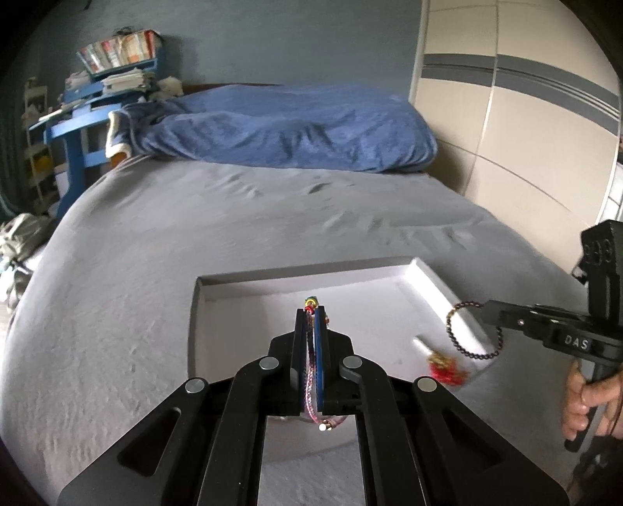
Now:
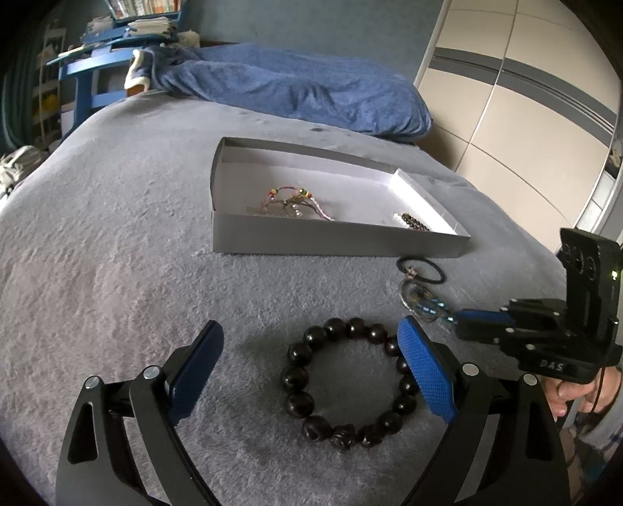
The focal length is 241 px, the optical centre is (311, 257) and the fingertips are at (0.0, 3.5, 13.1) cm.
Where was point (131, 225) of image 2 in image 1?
[130, 425]
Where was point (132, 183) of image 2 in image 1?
[115, 353]
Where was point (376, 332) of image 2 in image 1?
out of view
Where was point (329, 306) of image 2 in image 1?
out of view
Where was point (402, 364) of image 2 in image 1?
out of view
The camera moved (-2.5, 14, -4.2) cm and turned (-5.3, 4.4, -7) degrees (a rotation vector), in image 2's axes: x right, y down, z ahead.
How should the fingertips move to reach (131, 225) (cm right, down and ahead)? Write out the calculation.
In image 1: (130, 425)
Lens distortion: too large to triangulate
Estimated depth ≈ 16.2 cm
Right of the camera ≈ -15.4 cm
Down from the camera ≈ -2.7 cm
From the fingertips = (right, down, depth) − fingertips = (-15.4, -2.7, 16.2) − (0.0, 3.5, 13.1) = (-15.4, -6.2, 3.1) cm
Would closing now pinch that exact spot? no
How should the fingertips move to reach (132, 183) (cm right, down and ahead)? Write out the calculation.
In image 1: (115, 353)
Lens distortion: too large to triangulate
Estimated depth ≈ 20.5 cm
Right of the camera ≈ -20.2 cm
Down from the camera ≈ -8.3 cm
From the fingertips = (right, down, depth) − fingertips = (-20.2, -8.3, 20.5) − (0.0, 3.5, 13.1) = (-20.2, -11.8, 7.4) cm
Would closing now pinch that exact spot? no
